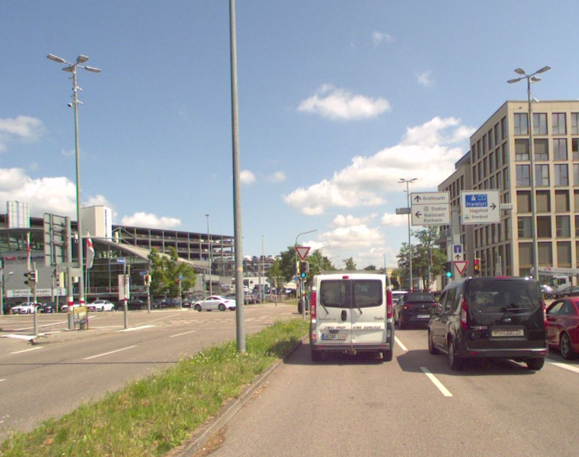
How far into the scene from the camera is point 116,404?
640cm

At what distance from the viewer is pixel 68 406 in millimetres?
7221

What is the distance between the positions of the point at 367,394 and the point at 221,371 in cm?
252

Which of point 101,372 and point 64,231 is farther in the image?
point 64,231

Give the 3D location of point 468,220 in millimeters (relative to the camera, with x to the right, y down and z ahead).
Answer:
(9595, -413, 25829)

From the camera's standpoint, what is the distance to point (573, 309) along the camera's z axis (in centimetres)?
1055

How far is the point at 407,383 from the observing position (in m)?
7.96

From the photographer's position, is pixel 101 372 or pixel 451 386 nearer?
pixel 451 386

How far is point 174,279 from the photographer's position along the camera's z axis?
5678cm

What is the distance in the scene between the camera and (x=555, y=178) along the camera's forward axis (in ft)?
216

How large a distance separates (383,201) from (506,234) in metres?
48.9

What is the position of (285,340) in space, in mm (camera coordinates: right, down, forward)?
(-55, 3077, 13827)

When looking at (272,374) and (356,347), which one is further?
(356,347)

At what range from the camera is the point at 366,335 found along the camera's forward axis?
10.3m

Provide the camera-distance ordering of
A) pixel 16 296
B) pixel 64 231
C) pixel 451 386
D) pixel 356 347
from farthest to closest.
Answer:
pixel 16 296
pixel 64 231
pixel 356 347
pixel 451 386

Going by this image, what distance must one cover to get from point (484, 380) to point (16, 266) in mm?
79826

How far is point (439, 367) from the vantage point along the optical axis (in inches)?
382

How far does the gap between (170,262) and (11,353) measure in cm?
4103

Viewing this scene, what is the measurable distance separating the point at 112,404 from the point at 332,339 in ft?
16.5

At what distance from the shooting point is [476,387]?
750cm

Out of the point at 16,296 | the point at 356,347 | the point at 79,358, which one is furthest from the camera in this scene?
the point at 16,296

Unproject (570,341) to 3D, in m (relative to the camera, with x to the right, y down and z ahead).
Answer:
(6.20, 2.42, 10.17)

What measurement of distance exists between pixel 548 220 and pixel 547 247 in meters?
3.70
